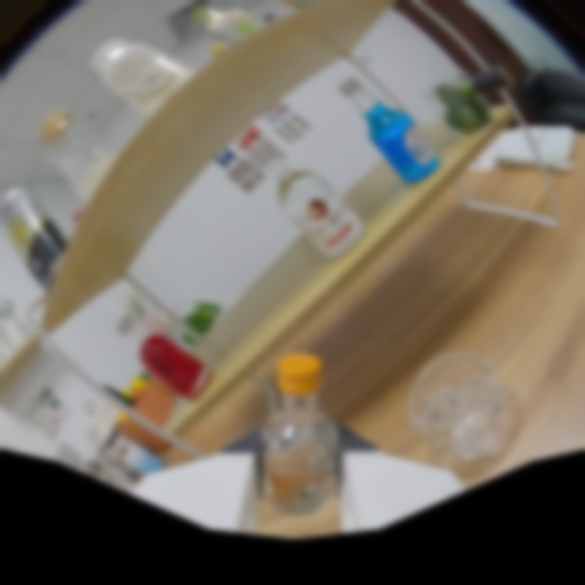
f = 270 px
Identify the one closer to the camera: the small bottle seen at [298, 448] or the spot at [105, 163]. small bottle seen at [298, 448]
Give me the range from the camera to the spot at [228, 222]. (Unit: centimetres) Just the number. 191.9
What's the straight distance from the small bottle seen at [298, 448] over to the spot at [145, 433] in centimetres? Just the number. 72.5
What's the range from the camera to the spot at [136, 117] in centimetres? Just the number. 153.1
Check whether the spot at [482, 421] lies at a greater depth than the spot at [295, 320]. no
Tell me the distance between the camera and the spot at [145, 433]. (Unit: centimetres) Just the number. 58.6
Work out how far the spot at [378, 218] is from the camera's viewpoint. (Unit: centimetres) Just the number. 19.5
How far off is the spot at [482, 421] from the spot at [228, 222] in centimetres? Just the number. 199.5
